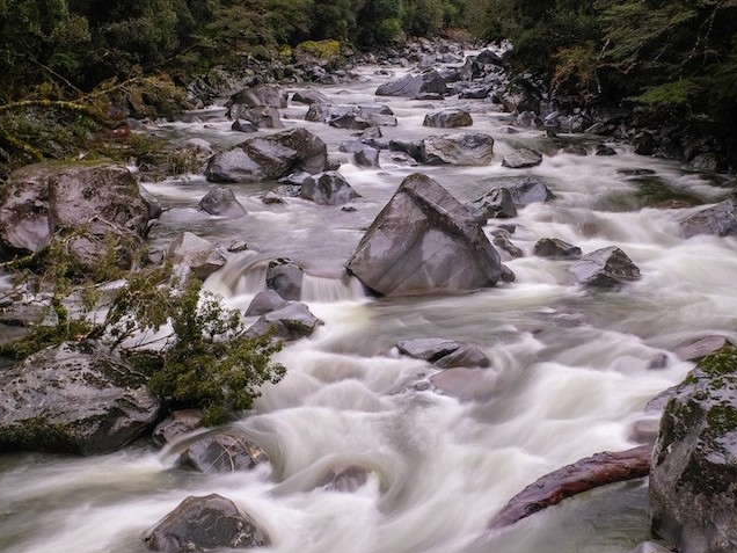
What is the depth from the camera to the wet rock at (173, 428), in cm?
539.1
